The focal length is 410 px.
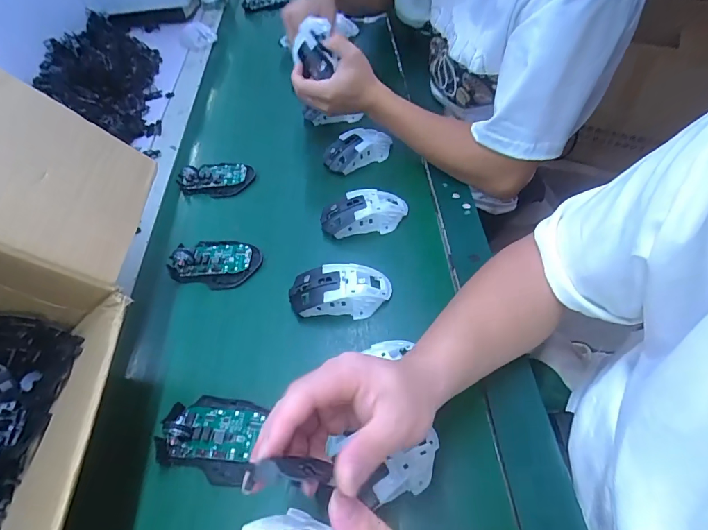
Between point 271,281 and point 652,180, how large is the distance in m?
0.397

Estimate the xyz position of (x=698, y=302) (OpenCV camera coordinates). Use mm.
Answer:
(224, 24, 268)

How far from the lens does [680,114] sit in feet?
3.844

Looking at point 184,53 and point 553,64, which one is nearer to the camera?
point 553,64

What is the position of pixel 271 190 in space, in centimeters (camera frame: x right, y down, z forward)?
(-13.0, -11.7, 64.4)

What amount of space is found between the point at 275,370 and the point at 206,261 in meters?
0.180

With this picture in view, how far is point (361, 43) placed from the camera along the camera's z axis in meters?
0.950

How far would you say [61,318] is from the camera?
0.389 metres

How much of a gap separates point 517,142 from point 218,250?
40.2cm

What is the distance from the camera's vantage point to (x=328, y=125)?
2.288ft

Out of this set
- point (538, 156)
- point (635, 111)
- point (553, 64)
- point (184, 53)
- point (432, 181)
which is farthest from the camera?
point (635, 111)

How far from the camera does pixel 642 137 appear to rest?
3.886ft

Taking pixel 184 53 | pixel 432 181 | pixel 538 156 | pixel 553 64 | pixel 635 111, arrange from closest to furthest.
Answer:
pixel 553 64
pixel 538 156
pixel 432 181
pixel 184 53
pixel 635 111

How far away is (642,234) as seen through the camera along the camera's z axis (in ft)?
0.923

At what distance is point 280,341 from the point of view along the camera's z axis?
0.467 m

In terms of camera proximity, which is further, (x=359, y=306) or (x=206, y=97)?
(x=206, y=97)

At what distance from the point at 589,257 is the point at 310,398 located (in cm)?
25.7

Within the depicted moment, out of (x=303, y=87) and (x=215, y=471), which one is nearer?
(x=215, y=471)

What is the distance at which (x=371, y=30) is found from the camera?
91.9cm

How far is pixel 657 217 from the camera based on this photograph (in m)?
0.268

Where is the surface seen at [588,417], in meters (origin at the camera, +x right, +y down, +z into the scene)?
(0.220, 0.143, 0.386)

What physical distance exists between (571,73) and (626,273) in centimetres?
26.3

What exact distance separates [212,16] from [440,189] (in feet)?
2.797
